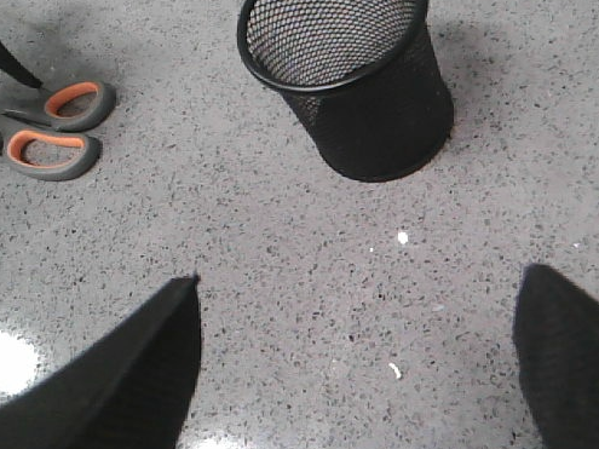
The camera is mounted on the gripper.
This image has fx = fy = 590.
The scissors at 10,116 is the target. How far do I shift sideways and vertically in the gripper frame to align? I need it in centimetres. 24.7 centimetres to the left, 5.5 centimetres down
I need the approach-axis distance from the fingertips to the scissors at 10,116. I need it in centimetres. 31.5 centimetres
